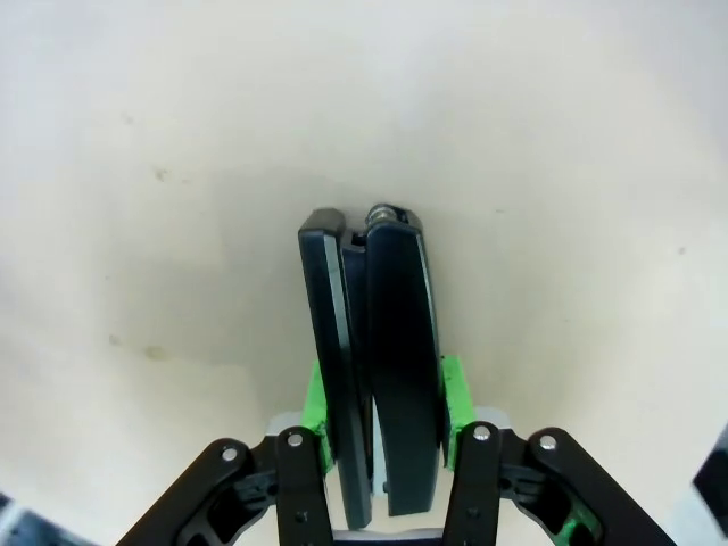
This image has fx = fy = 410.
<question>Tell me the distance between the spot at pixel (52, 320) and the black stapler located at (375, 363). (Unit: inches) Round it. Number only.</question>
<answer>7</answer>
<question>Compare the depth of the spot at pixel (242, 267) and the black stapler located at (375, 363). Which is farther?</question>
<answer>spot at pixel (242, 267)</answer>
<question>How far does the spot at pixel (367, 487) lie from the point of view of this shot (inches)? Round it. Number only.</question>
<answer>5</answer>
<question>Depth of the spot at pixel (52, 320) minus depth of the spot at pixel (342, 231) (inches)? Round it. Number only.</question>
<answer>2</answer>
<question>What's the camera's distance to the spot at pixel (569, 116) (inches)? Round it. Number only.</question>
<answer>5</answer>
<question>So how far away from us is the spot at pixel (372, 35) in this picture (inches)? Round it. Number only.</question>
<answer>5</answer>
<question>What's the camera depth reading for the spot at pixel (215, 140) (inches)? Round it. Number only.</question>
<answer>5</answer>
